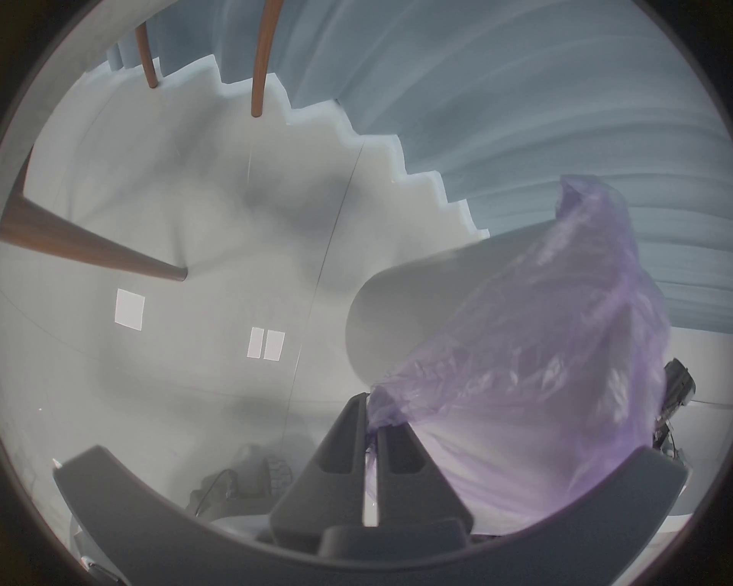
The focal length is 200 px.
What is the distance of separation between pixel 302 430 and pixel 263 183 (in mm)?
655

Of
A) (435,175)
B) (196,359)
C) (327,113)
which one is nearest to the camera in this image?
(196,359)

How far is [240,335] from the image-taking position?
393 millimetres

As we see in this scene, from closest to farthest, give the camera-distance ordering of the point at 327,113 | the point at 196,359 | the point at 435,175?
the point at 196,359
the point at 327,113
the point at 435,175

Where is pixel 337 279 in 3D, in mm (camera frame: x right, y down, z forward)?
(-75, -35, 498)

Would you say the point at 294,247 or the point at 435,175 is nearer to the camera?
the point at 294,247

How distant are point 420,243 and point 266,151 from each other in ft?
1.77

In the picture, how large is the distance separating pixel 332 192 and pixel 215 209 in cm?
28.5

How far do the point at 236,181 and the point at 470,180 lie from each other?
2.166 feet

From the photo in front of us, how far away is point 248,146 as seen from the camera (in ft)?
1.17

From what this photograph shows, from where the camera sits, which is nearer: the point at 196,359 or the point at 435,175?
the point at 196,359

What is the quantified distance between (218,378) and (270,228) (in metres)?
0.37

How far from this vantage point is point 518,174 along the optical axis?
0.41 m

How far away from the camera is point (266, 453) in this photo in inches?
16.61

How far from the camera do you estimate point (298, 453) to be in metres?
0.47

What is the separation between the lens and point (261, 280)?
41.1 centimetres

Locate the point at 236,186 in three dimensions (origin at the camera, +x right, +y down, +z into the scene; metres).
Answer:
(-0.291, -0.239, 0.359)

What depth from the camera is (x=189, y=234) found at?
0.32 m

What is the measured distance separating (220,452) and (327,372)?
381 mm

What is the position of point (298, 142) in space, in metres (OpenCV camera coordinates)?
(-0.176, -0.387, 0.415)

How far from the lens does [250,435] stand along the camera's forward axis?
40.2cm

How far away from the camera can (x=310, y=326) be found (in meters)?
0.47

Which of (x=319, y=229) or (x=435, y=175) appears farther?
(x=435, y=175)
